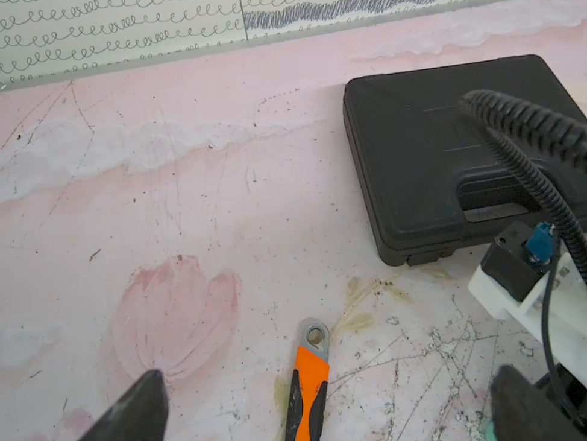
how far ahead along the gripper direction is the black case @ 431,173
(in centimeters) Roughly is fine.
26 centimeters

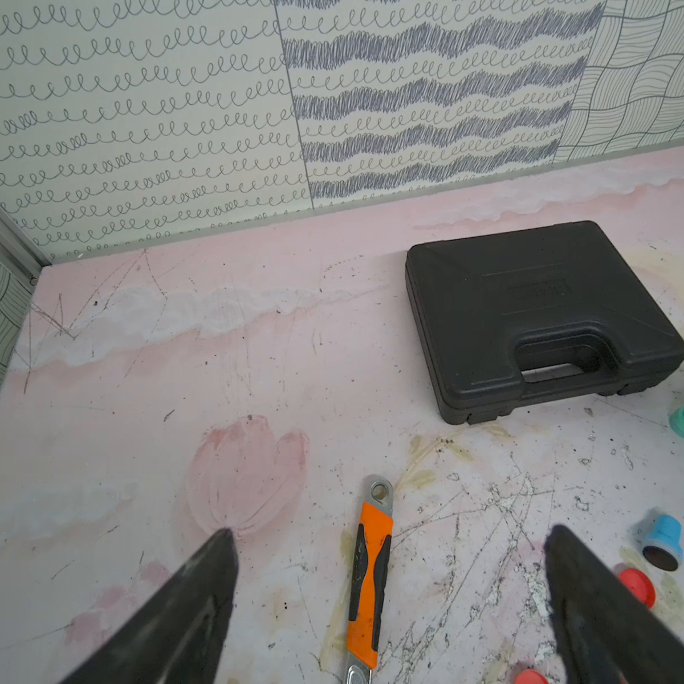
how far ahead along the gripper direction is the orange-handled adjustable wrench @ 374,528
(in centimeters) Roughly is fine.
15 centimeters

